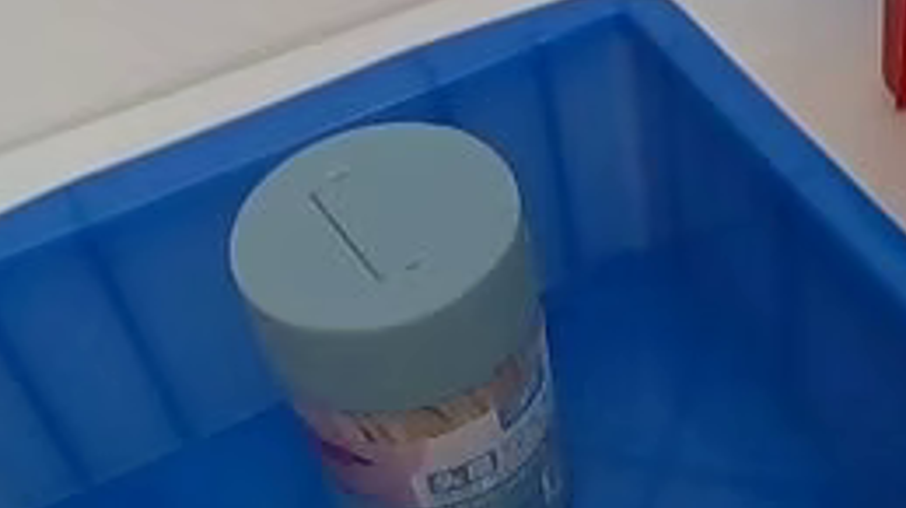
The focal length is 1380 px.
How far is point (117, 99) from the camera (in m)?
0.40
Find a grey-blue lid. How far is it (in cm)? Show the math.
Pixel: (379, 250)
Opposite edges: (243, 290), (526, 245)
Size in pixels = sqrt((526 - 243)**2 + (290 - 245)**2) = 287 px
Actual size ~ 4.5 cm
Depth = focal length * actual size / size in pixels = 1380 * 4.5 / 287 = 21.6 cm
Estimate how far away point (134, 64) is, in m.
0.39
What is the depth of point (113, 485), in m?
0.29
